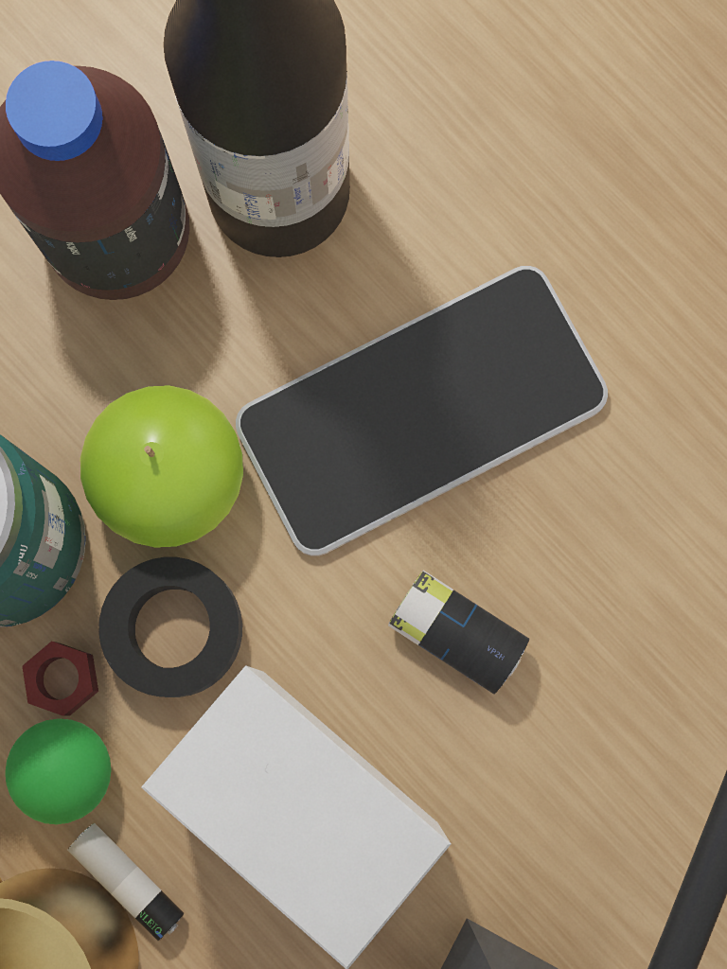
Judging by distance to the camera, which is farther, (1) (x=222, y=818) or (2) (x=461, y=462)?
(2) (x=461, y=462)

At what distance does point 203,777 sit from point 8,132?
0.761 ft

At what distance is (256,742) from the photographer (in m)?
0.496

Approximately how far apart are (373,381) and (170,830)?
19.6 cm

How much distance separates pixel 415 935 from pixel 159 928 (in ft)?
0.325

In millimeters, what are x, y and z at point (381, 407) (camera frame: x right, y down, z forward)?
(7, -31, 599)

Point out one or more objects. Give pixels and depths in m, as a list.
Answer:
- battery (126, 882): 0.566 m

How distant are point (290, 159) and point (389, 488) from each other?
0.478ft

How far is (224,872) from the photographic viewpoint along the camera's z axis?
1.903 feet

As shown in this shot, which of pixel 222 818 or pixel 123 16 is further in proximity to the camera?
pixel 123 16

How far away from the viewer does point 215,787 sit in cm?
49.4

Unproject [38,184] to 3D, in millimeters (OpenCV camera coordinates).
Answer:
(-113, -104, 513)

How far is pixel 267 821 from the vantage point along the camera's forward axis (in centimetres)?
49.2

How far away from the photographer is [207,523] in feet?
1.847

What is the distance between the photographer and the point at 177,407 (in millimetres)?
554

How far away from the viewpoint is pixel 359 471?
0.595m

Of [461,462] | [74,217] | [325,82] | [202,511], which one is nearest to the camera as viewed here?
[325,82]

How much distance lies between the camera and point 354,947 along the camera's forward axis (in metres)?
0.486
